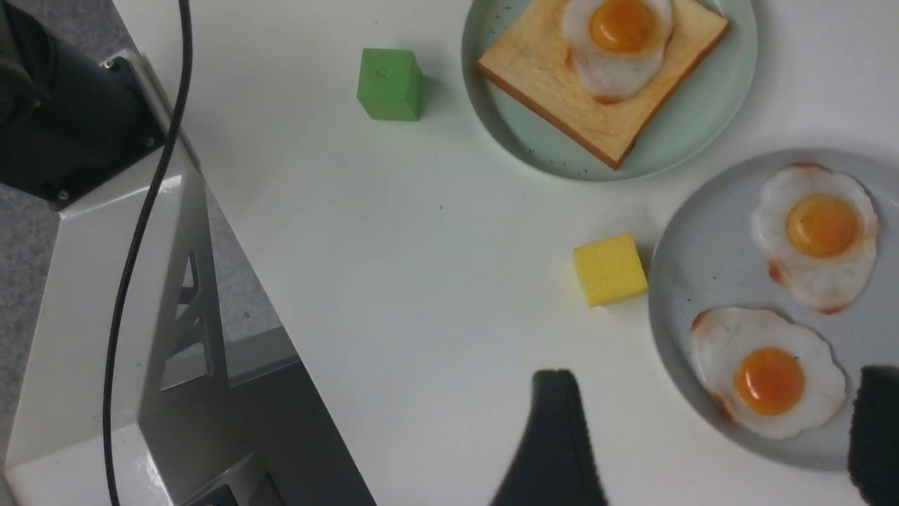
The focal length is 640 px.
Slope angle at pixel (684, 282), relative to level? 5 deg
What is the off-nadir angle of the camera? 15 deg
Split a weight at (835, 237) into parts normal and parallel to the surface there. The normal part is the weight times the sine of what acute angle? 80 deg
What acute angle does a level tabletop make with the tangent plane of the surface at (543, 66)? 3 deg
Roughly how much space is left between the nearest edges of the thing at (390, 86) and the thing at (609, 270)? 14.3 cm
